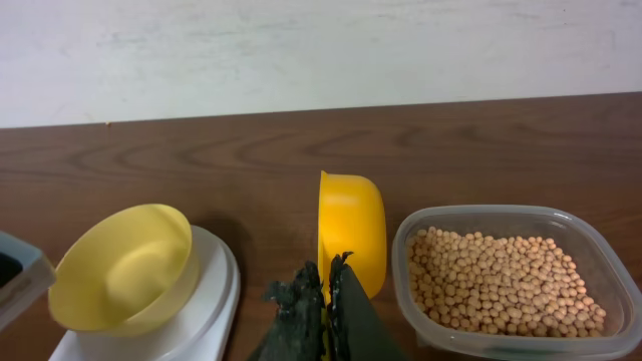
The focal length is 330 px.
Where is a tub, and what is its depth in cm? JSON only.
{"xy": [609, 263], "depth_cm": 23.7}
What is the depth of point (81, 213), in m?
0.440
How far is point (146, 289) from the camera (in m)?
0.301
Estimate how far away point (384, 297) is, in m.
0.311
